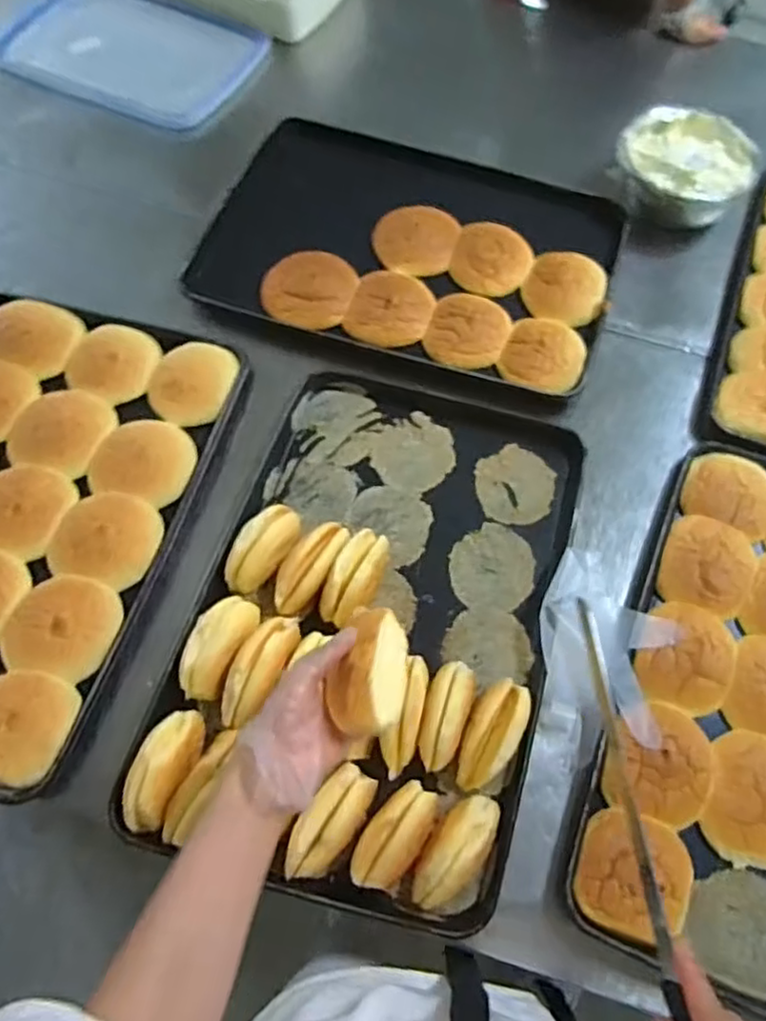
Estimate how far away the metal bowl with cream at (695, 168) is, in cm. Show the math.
Edges: (615, 161), (759, 161)
Actual size ≈ 22.2 cm
Size in pixels = 759 − 615 = 144 px
Focal length ≈ 660 px
Distance from the camera = focal length × actual size ÷ size in pixels = 660 × 22.2 ÷ 144 = 101.8 cm
